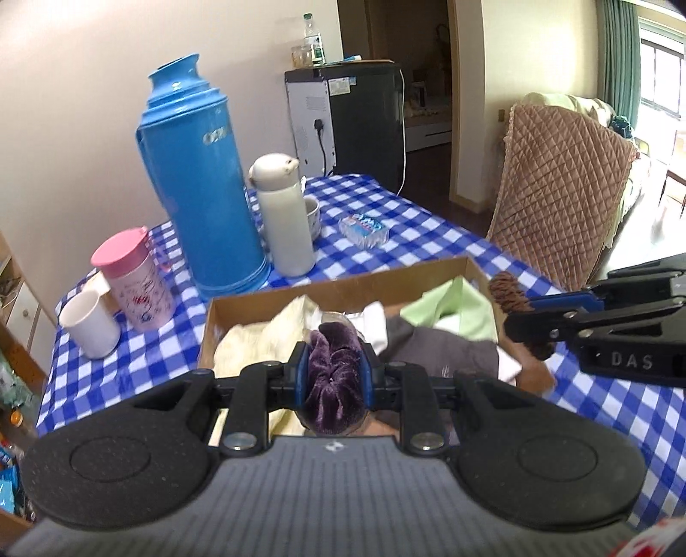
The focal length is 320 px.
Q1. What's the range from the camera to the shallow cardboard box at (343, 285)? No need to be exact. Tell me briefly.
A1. Somewhere near 39 centimeters.

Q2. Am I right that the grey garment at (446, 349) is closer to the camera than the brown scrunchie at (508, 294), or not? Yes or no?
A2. No.

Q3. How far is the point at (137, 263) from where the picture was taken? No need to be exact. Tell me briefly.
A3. It's about 38 centimeters away.

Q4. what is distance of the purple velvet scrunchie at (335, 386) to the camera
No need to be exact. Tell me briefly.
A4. The depth is 13 centimeters.

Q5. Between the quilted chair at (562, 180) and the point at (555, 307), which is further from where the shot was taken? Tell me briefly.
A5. The quilted chair at (562, 180) sits farther back.

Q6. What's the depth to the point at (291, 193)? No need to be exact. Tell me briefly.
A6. It's about 43 centimeters away.

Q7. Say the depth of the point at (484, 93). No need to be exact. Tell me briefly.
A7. The point at (484, 93) sits about 157 centimeters away.

